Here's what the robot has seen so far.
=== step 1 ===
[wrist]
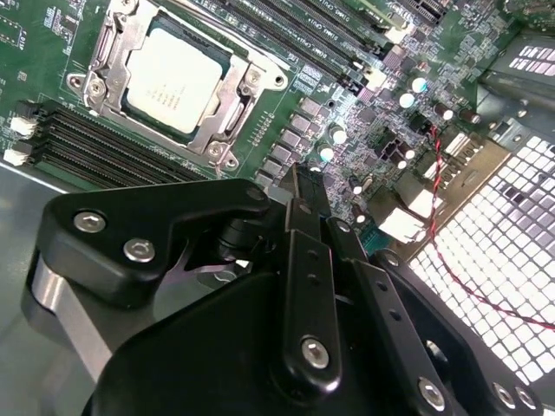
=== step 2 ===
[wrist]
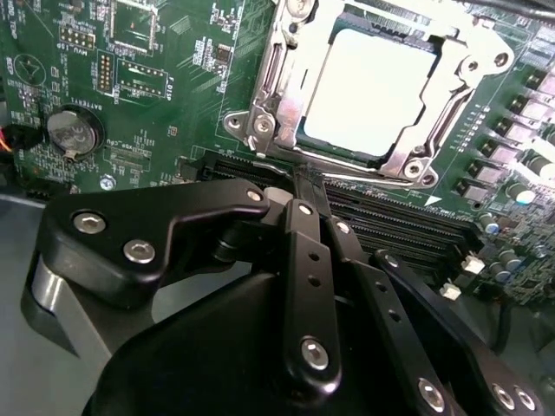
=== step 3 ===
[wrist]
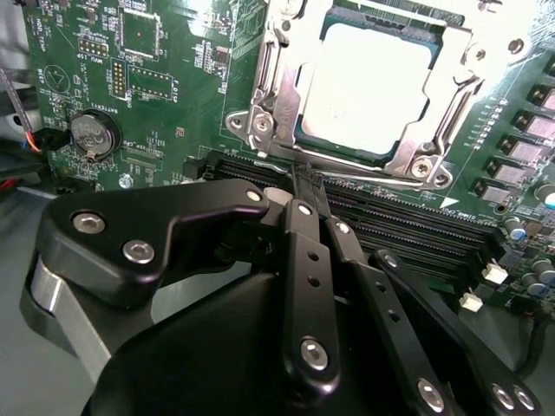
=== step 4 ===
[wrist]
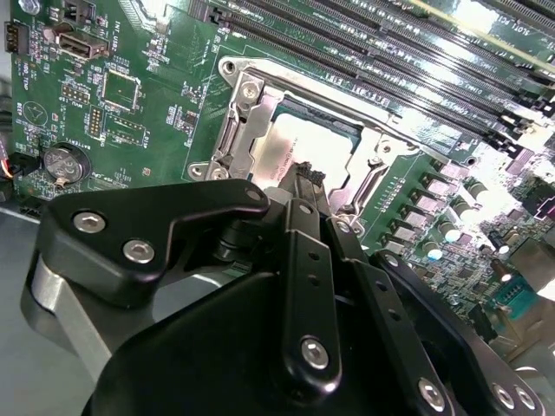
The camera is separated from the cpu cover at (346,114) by 15.9 centimeters.
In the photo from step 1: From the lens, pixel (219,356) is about 6.4 centimeters away.
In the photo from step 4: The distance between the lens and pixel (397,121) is 16.0 centimeters.
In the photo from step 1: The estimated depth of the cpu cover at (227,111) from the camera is 18.7 centimeters.
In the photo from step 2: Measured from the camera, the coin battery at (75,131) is 14.6 centimeters away.
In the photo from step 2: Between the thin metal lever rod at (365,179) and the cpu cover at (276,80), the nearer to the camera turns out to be the cpu cover.
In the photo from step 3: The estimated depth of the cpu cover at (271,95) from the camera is 13.8 centimeters.
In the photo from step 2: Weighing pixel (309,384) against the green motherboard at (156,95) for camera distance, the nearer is pixel (309,384).
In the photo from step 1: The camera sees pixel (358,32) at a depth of 17.4 centimeters.
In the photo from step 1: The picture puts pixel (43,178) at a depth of 20.6 centimeters.
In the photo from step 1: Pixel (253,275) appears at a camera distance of 8.9 centimeters.
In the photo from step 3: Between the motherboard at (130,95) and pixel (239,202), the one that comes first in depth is pixel (239,202).
